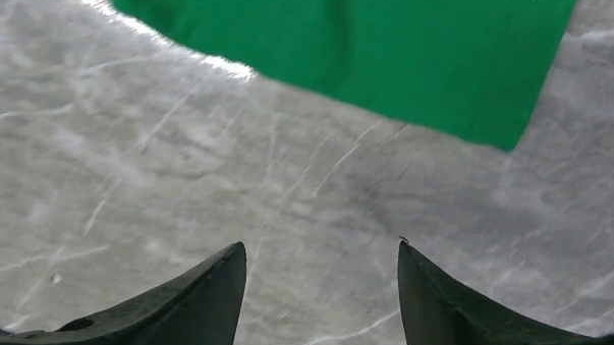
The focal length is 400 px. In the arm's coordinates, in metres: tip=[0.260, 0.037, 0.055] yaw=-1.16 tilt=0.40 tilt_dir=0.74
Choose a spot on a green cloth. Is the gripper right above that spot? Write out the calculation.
Green cloth: at (442, 45)
Where the gripper would land: (337, 194)
Error right in the picture ≈ 0.041 m
Error up in the picture ≈ 0.067 m
Picture right, in the arm's axes = (cos(yaw), sin(yaw)) = (cos(-1.16), sin(-1.16)) = (0.399, -0.917)
Picture up, in the arm's axes = (-sin(yaw), cos(yaw)) = (0.917, 0.399)
Move = error right · picture right + error up · picture up = 0.041 · (0.399, -0.917) + 0.067 · (0.917, 0.399) = (0.078, -0.011) m
New position = tip + move = (0.260, 0.037) + (0.078, -0.011) = (0.338, 0.026) m
Distance to move = √(0.078² + (-0.011)²) = 0.079 m
Lined up (within 0.02 m)? 0.079 ≥ 0.02, so no
